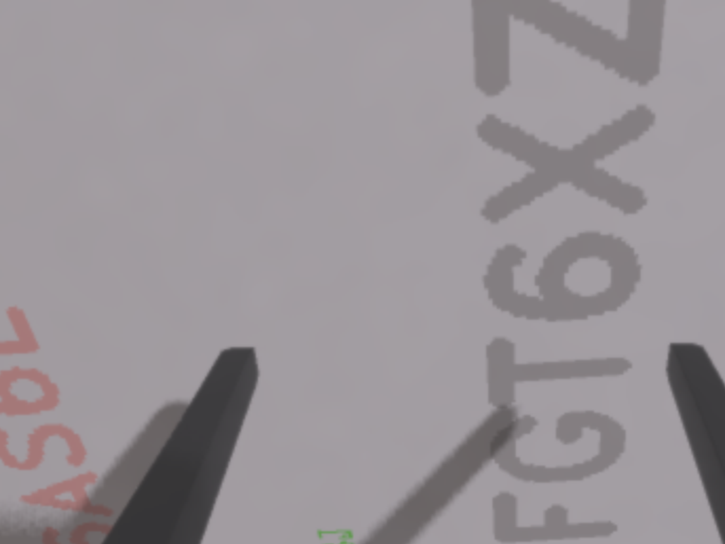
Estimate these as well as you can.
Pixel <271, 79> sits 10.5 centimeters from the camera.
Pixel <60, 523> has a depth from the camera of 16.0 centimeters.
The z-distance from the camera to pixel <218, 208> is 11.7 centimeters.
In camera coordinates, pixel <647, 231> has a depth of 11.4 centimeters.
